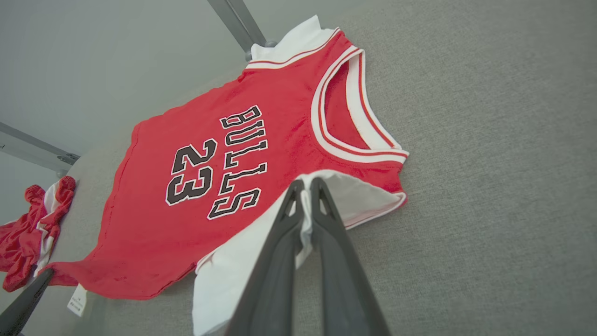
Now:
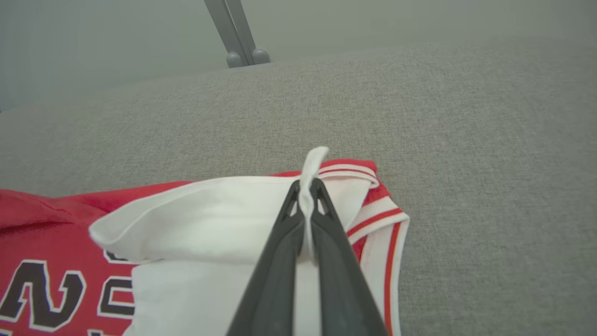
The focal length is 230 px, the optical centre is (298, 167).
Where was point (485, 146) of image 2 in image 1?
[444, 40]
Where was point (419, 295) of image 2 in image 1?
[411, 129]
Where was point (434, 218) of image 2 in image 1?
[414, 90]
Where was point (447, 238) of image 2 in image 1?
[424, 98]
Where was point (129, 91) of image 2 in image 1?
[194, 94]
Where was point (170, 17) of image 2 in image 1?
[196, 38]
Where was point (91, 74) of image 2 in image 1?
[146, 104]
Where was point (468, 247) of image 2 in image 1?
[437, 98]
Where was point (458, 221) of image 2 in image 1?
[429, 87]
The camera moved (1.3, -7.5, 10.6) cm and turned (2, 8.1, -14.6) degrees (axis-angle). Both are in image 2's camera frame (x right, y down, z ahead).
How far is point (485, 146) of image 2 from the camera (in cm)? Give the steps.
Match in image 1: (444, 40)
Lens distortion: small
Corrected for the turn = (444, 40) rotated by (-2, -8.1, 14.6) degrees = (423, 93)
Disparity in x = 423 − 485 = -62 px
Pixels from centre = 423 − 298 = 125 px
Depth = (focal length × move right − pixels from centre × move ahead) ÷ disparity = (230 × 1.3 − 125 × 10.6) ÷ (-62) = (299 − 1325) ÷ (-62) = -1026 ÷ (-62) = 16.5 cm
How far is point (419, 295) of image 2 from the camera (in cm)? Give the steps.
Match in image 1: (411, 129)
Lens distortion: small
Corrected for the turn = (411, 129) rotated by (-2, -8.1, 14.6) degrees = (378, 163)
Disparity in y = 163 − 295 = -132 px
Pixels from centre = 163 − 167 = -4 px
Depth = (focal length × move down − pixels from centre × move ahead) ÷ disparity = (230 × (-7.5) − (-4) × 10.6) ÷ (-132) = (-1725 − (-42.4)) ÷ (-132) = -1682.6 ÷ (-132) = 12.7 cm
